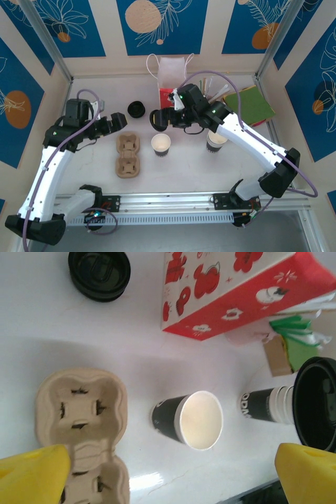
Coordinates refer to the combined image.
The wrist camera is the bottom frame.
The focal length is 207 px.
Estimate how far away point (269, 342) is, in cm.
60.0
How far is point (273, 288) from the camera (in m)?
0.268
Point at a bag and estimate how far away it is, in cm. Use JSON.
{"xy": [231, 291], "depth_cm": 27.7}
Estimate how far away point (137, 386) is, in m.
0.374
